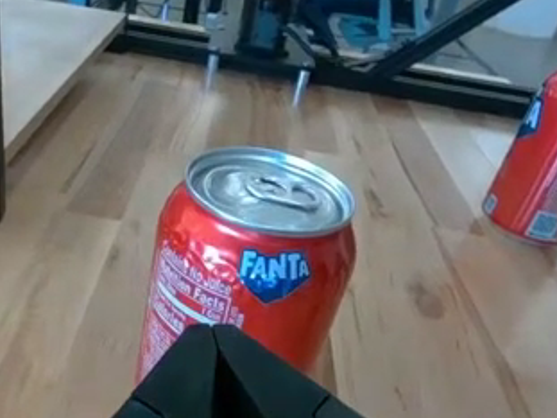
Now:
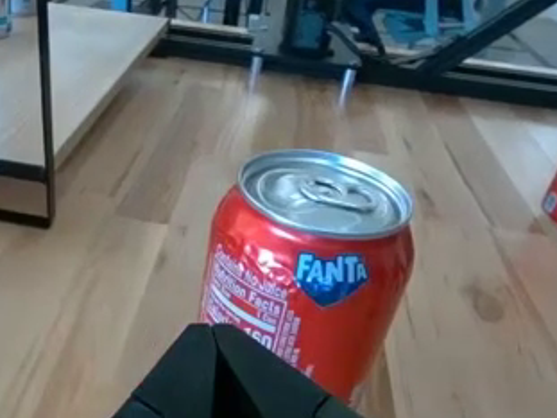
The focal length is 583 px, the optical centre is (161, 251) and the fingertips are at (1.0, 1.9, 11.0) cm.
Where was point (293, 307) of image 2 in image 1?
[236, 304]
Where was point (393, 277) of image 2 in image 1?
[334, 274]
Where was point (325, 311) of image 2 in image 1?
[268, 307]
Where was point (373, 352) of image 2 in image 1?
[317, 348]
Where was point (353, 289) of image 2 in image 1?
[296, 286]
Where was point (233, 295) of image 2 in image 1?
[179, 291]
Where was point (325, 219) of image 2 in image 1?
[270, 217]
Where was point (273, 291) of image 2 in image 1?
[217, 287]
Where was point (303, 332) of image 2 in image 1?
[247, 329]
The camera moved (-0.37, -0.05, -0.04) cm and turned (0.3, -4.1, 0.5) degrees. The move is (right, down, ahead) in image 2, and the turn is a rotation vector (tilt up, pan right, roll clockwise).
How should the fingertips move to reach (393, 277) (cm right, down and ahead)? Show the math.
Same point in image 1: (334, 274)
Lens distortion: small
With the camera's turn undone = (334, 274) rotated by (-0.3, 4.1, -0.5) degrees = (381, 276)
Shift in x = 381 - 393 = -12 px
Pixels from centre = 381 - 161 = 220 px
Depth = (focal length * move right - pixels from centre * move ahead) / shift = (583 * (-0.37) - 220 * (-0.04)) / (-12) = (-215.71 - (-8.8)) / (-12) = -206.91 / (-12) = 17.2 cm
Right of the camera = (x - centre x) * depth / focal length = (393 - 161) * 17.2 / 583 = 6.8 cm
Down from the camera = (y - centre y) * depth / focal length = (277 - 251) * 17.2 / 583 = 0.8 cm
From the fingertips = (right, down, depth) - fingertips = (6.8, 0.8, 17.2) - (1.0, 1.9, 11.0) = (5.8, -1.1, 6.2) cm
Would closing now pinch that exact spot? no
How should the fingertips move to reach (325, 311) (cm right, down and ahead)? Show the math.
Same point in image 1: (268, 307)
Lens distortion: small
With the camera's turn undone = (268, 307) rotated by (-0.3, 4.1, -0.5) degrees = (312, 310)
Shift in x = 312 - 325 = -13 px
Pixels from centre = 312 - 161 = 151 px
Depth = (focal length * move right - pixels from centre * move ahead) / shift = (583 * (-0.37) - 151 * (-0.04)) / (-13) = (-215.71 - (-6.04)) / (-13) = -209.67 / (-13) = 16.1 cm
Right of the camera = (x - centre x) * depth / focal length = (325 - 161) * 16.1 / 583 = 4.5 cm
Down from the camera = (y - centre y) * depth / focal length = (311 - 251) * 16.1 / 583 = 1.7 cm
From the fingertips = (right, down, depth) - fingertips = (4.5, 1.7, 16.1) - (1.0, 1.9, 11.0) = (3.5, -0.2, 5.1) cm
Would closing now pinch that exact spot? no
